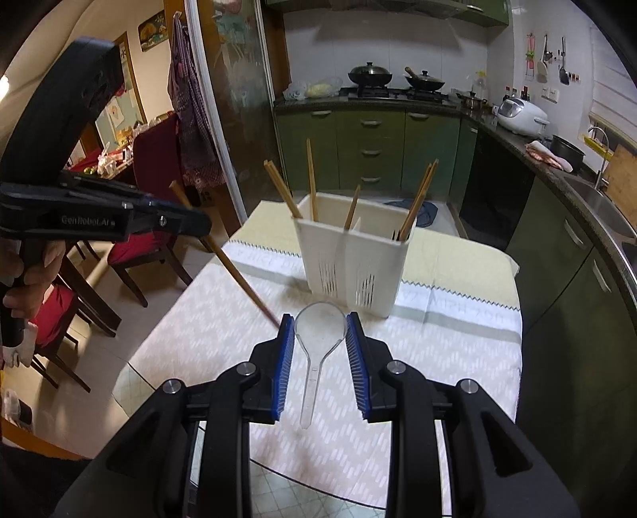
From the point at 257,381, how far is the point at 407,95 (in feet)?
6.447

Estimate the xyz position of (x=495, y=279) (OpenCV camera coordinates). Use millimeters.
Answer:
(338, 31, 373)

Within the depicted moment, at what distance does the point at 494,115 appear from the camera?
120.0 cm

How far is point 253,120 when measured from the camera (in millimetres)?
1220

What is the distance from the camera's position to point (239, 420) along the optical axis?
0.057m

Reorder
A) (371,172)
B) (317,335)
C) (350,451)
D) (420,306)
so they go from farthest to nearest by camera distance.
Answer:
(371,172) → (420,306) → (350,451) → (317,335)

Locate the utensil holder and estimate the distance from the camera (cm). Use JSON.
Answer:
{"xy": [354, 259], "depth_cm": 28.9}

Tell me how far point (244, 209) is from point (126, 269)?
1.318 metres

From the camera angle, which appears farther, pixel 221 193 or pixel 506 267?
pixel 221 193

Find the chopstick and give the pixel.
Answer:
(233, 269)

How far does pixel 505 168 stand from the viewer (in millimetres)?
826

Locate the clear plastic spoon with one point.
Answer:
(319, 331)

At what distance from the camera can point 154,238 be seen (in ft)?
3.364

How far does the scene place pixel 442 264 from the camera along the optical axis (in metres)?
0.416

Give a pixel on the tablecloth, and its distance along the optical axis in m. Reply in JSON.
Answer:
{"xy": [438, 351], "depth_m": 0.305}

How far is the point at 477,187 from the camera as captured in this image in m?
1.167

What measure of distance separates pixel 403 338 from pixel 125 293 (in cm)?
192.9

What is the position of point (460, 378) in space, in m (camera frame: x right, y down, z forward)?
(0.199, 0.159, 0.270)

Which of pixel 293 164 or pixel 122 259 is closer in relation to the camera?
pixel 122 259

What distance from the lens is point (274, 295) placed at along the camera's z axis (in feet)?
1.346

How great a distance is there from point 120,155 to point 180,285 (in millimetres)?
1223
